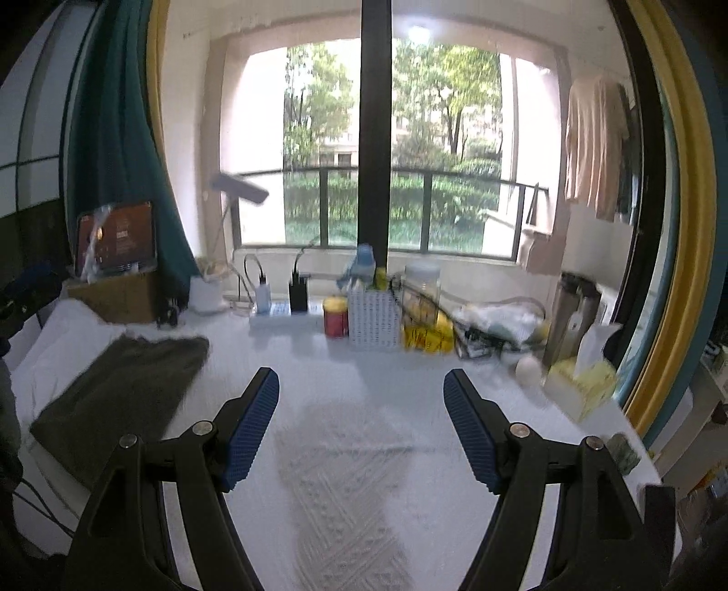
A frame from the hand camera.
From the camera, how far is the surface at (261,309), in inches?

Around 22.2 inches.

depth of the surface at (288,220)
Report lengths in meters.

Around 1.997 meters.

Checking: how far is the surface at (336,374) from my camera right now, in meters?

Around 0.410 meters.

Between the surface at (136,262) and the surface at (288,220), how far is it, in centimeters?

Around 159.5 centimeters.

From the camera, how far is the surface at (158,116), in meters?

Around 0.415 meters.

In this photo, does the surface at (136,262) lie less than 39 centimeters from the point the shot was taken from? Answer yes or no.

No.

